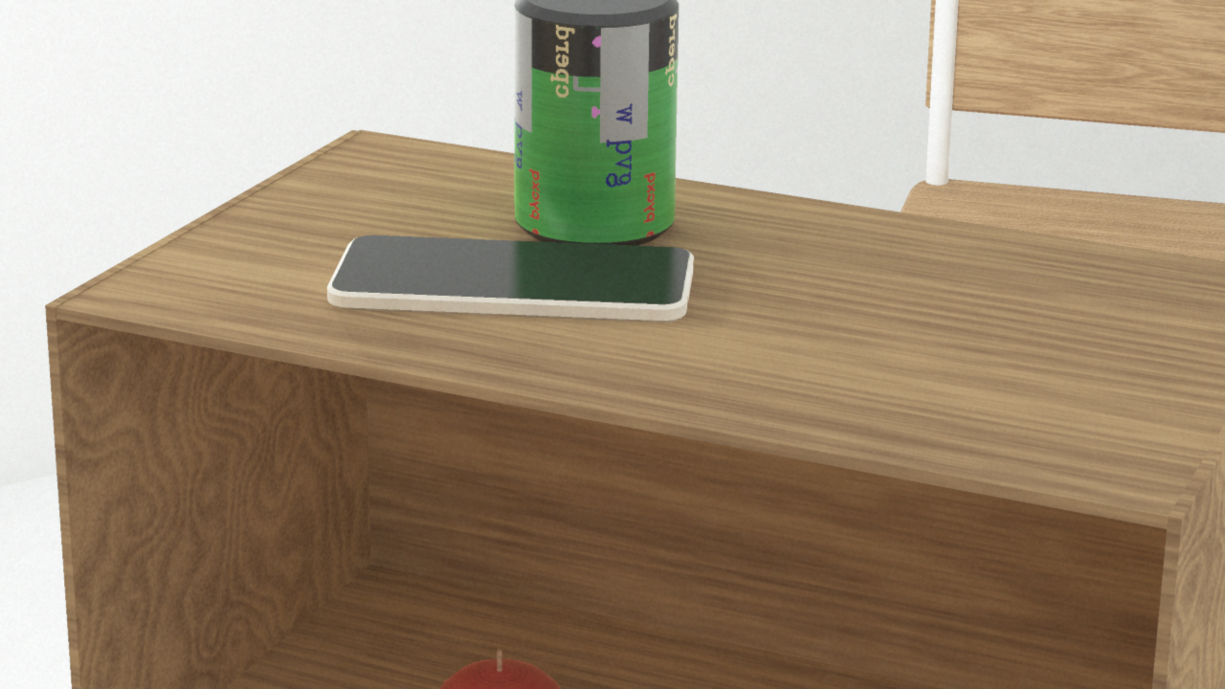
Question: Find out if the can at (595, 119) is farther than 0.9 m from the camera
(Y/N)
Answer: Y

Question: hey which is further back, the point at (229, 561) or the point at (1211, 496)
Answer: The point at (229, 561)

Question: Depth to the phone at (513, 278), please. Use metres.
Answer: 1.23 m

Question: Give me the depth of the point at (775, 571). Use metres.
Answer: 1.43 m

